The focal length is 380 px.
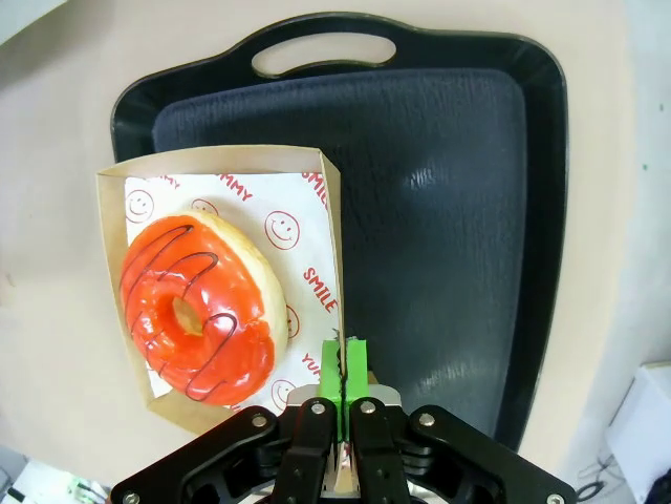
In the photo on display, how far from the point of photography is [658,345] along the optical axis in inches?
49.39

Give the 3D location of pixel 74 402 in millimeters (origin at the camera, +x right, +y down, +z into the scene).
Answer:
(-320, 173, 364)

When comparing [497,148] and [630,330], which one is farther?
[630,330]

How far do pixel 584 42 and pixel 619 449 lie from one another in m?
1.977

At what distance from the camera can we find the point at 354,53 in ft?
0.673

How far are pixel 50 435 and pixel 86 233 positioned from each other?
15.04 inches

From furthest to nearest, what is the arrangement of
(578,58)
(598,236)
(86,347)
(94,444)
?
(94,444)
(86,347)
(598,236)
(578,58)

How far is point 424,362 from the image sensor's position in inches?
11.22

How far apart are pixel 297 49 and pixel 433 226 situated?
0.142m

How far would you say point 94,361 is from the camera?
0.329 m

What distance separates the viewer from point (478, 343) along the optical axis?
27.6 cm

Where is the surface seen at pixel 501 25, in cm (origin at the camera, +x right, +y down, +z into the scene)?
(10.5, -14.9, 19.4)

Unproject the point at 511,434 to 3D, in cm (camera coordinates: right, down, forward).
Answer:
(15.7, 15.6, 29.3)

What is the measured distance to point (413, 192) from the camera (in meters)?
0.237

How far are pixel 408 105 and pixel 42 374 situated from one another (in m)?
0.489

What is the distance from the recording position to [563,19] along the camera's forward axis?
0.185 metres

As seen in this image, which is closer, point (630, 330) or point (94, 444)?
point (94, 444)

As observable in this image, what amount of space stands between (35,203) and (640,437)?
2.077 metres

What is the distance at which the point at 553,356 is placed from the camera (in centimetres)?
28.3

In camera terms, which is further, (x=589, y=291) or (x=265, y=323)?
(x=589, y=291)

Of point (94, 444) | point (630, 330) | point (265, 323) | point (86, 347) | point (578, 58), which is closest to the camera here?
point (265, 323)

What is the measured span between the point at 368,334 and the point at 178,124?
0.202 meters

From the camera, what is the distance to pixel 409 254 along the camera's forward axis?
0.253 metres
